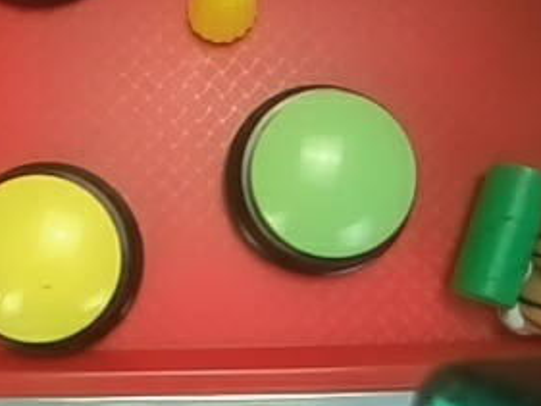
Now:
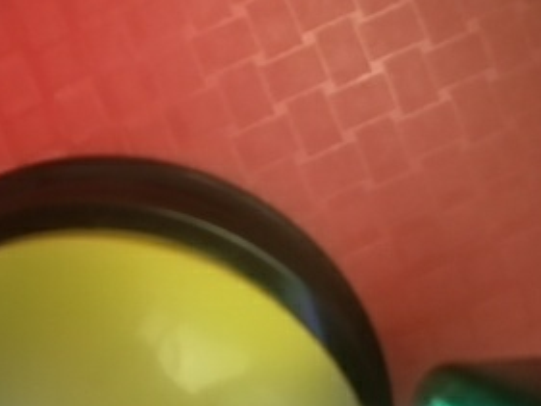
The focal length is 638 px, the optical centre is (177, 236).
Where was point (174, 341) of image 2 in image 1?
[38, 195]
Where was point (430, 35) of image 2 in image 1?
[100, 95]
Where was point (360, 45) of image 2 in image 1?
[79, 108]
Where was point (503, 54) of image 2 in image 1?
[125, 91]
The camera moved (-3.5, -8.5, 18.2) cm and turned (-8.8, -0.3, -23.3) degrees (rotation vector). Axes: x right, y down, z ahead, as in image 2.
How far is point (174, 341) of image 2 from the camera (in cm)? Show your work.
Same point in image 1: (38, 195)
Lens distortion: small
With the camera's turn undone = (38, 195) rotated by (8.8, 0.3, 23.3) degrees = (86, 45)
Shift in y = 45 - 341 = -296 px
Pixels from centre = 45 - 236 = -191 px
Depth = (focal length × move down - pixels from centre × move ahead) / shift = (638 × (-8.5) - (-191) × 18.2) / (-296) = (-5423 - (-3476.2)) / (-296) = -1946.8 / (-296) = 6.6 cm
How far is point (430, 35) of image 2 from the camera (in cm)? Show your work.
Same point in image 1: (100, 95)
Lens distortion: small
With the camera's turn undone = (100, 95) rotated by (8.8, 0.3, 23.3) degrees = (185, -29)
Shift in x = 185 - 430 = -245 px
Pixels from centre = 185 - 177 = 8 px
Depth = (focal length × move right - pixels from centre × move ahead) / shift = (638 × (-3.5) - 8 × 18.2) / (-245) = (-2233 - 145.6) / (-245) = -2378.6 / (-245) = 9.7 cm
